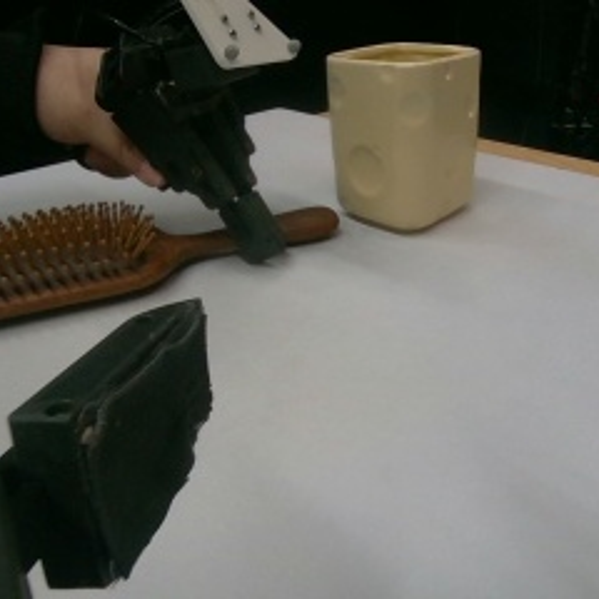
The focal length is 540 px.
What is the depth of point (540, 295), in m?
0.30
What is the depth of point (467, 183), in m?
0.38
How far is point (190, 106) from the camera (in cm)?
29.8
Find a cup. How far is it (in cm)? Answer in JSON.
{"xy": [408, 118], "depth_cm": 32.4}
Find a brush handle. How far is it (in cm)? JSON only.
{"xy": [295, 228], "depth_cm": 35.5}
